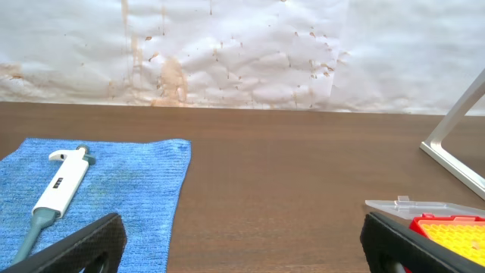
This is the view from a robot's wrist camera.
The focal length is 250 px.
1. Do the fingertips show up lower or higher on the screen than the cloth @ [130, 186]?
Lower
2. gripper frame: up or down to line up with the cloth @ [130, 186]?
Down
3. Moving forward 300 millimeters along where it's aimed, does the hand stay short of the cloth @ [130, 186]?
No
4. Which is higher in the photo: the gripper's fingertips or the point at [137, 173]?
The point at [137, 173]
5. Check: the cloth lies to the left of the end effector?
Yes
